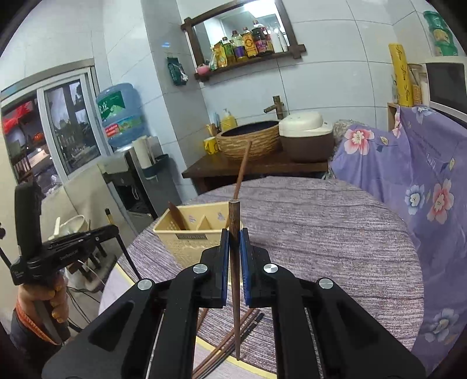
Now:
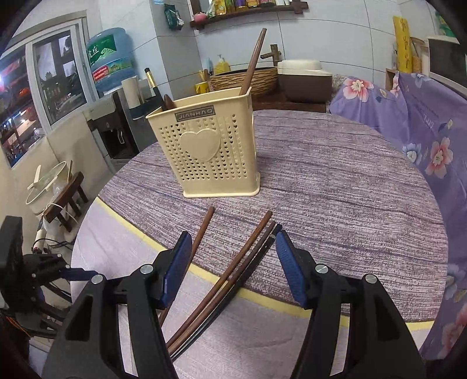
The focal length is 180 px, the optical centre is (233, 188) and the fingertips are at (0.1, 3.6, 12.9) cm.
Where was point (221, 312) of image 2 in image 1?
[214, 369]
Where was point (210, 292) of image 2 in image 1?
[208, 356]
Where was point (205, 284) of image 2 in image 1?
[205, 351]
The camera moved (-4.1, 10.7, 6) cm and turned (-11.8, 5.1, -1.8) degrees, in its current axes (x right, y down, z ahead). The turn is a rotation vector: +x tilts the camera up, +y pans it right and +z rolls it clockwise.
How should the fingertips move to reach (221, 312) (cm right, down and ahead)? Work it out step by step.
Match in image 1: (214, 369)
Lens distortion: too large to triangulate
Estimated depth ≈ 15.5 cm
Right of the camera ≈ -1.3 cm
Down from the camera ≈ 12.9 cm
From the fingertips = (right, down, depth) − fingertips = (-1.3, 12.9, 15.5) − (0.1, 3.6, 12.9) = (-1.4, 9.3, 2.6) cm
Between the fingers? no
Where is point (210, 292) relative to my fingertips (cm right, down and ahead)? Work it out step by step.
Match in image 1: (208, 356)
Lens distortion: too large to triangulate
Estimated depth ≈ 17.2 cm
Right of the camera ≈ -2.5 cm
Down from the camera ≈ 11.4 cm
From the fingertips = (right, down, depth) − fingertips = (-2.5, 11.4, 17.2) − (0.1, 3.6, 12.9) = (-2.6, 7.8, 4.3) cm
Between the fingers? no
